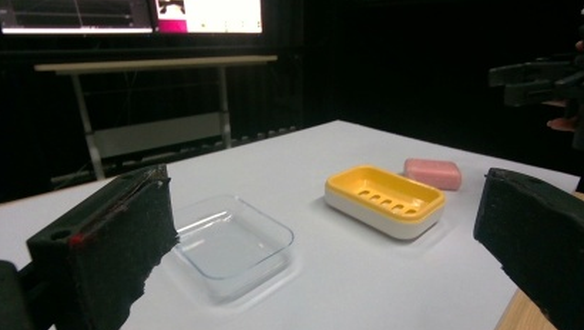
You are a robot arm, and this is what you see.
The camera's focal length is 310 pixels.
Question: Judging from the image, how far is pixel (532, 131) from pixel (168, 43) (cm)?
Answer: 165.3

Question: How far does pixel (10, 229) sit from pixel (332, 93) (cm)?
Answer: 130.8

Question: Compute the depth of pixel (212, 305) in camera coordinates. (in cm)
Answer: 25.5

